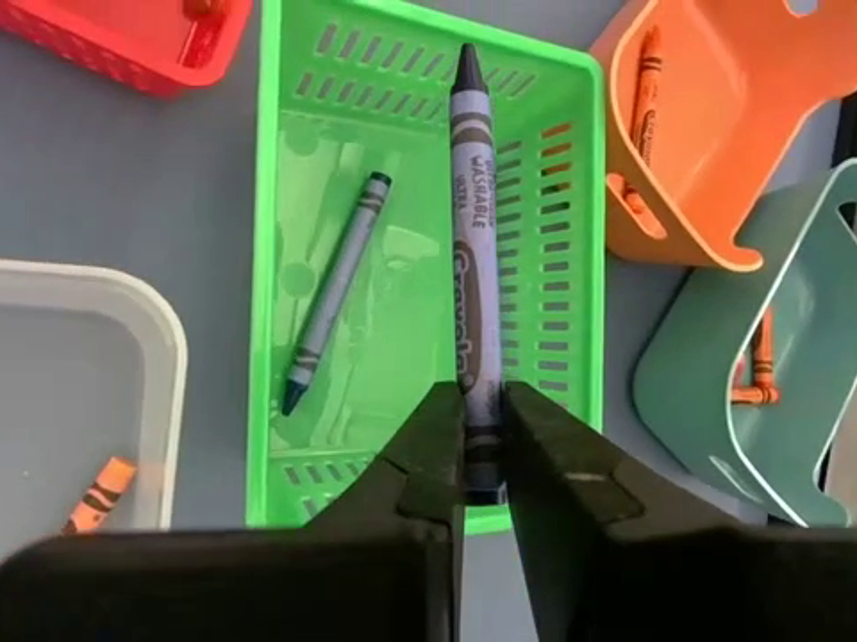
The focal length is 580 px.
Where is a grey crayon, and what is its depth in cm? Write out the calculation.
Position in the image: (336, 286)
Edge pixels: (284, 412), (382, 173)
Size in the image = sqrt((382 - 284)^2 + (412 - 173)^2) = 258 px
True size ≈ 9.1 cm
Distance = focal length * true size / size in the image = 580 * 9.1 / 258 = 20.5 cm
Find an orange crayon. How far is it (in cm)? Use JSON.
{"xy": [113, 480], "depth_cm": 17.2}
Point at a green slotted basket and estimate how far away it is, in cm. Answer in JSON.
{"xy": [359, 54], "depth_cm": 17.6}
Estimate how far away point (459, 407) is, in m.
0.093
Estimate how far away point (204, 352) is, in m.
0.191
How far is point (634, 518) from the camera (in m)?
0.060
